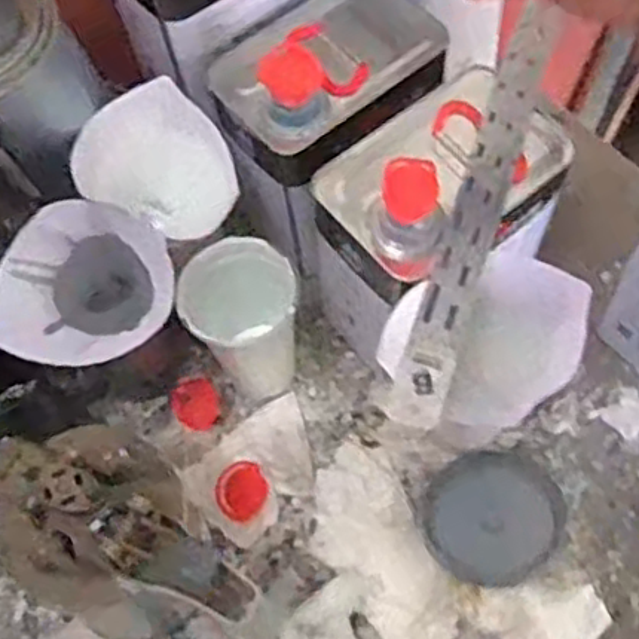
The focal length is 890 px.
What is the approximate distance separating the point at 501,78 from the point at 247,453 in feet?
1.142

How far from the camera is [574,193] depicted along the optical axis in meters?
0.779

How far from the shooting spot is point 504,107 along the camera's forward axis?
24.49 inches

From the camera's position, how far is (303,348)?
0.764 meters

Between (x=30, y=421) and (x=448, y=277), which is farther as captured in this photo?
(x=30, y=421)

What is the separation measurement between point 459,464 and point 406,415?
181mm

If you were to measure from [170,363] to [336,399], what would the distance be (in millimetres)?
140

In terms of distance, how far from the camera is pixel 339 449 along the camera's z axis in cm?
71.5

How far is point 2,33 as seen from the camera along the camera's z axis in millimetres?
593

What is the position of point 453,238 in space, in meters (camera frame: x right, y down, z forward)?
(0.088, -0.053, 0.577)

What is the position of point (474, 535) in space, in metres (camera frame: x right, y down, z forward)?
(0.116, 0.161, 0.670)

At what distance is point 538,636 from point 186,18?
511 mm

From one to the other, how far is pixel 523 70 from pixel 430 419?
10.90 inches

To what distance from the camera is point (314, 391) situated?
2.438 feet

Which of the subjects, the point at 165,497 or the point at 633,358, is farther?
the point at 633,358

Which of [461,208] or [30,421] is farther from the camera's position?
[30,421]

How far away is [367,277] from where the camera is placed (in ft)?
2.034

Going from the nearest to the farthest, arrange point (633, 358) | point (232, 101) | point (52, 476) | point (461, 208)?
point (52, 476)
point (461, 208)
point (232, 101)
point (633, 358)

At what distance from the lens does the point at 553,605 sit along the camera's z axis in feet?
2.138

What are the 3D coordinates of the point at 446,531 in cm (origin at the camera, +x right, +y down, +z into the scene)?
(9.5, 15.8, 67.0)

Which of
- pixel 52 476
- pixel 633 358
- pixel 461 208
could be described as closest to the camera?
pixel 52 476

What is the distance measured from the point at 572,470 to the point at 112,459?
14.07 inches

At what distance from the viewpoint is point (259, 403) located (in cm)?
74.4
